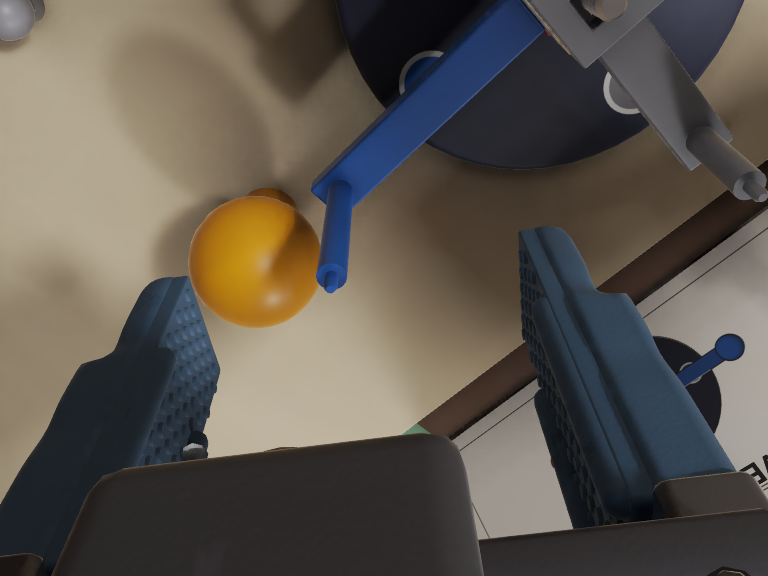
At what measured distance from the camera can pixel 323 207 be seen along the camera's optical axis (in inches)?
11.46

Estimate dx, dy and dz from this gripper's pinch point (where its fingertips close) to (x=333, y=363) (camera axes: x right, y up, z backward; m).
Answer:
(-0.019, -0.033, -0.177)

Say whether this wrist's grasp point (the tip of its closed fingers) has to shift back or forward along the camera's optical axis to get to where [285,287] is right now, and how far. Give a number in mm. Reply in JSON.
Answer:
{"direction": "forward", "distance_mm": 81}

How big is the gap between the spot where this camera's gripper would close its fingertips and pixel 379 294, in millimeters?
157

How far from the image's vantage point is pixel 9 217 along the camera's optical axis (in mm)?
289

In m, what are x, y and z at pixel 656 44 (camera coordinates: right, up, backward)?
(0.077, 0.069, -0.193)

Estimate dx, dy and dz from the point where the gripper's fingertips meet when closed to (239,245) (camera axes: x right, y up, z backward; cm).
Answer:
(-4.4, 1.8, -7.5)

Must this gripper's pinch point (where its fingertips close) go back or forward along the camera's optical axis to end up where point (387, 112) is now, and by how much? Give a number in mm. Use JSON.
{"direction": "forward", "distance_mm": 76}

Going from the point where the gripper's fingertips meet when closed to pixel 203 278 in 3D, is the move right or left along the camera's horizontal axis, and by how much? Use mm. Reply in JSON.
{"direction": "left", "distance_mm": 58}

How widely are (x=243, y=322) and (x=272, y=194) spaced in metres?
0.061

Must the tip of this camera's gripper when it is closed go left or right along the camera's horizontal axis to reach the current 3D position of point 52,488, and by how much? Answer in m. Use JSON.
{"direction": "left", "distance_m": 0.043}

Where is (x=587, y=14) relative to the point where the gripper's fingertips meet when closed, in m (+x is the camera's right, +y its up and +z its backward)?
(0.061, 0.078, -0.027)

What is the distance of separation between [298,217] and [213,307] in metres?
0.045

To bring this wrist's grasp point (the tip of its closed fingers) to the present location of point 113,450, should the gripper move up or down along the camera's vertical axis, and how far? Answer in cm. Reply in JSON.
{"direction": "down", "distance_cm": 2.2}

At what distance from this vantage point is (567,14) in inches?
7.14

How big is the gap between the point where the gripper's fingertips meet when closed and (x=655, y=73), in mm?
114

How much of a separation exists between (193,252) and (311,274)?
0.043 m

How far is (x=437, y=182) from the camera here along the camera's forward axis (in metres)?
0.287

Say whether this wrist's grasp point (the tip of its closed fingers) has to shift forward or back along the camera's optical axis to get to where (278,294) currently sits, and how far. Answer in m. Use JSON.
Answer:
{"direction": "forward", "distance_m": 0.080}

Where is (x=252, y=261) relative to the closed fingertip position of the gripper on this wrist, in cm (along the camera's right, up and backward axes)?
(-4.0, 1.3, -7.5)
